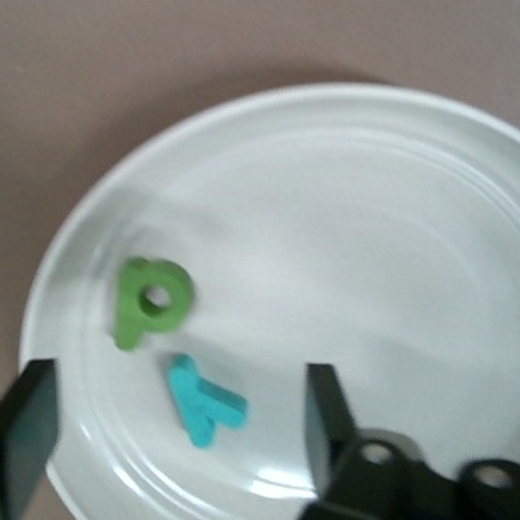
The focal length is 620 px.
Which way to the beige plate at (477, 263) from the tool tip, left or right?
Right.
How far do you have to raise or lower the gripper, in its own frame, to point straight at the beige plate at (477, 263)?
2.4 centimeters up.
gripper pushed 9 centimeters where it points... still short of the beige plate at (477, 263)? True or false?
False.
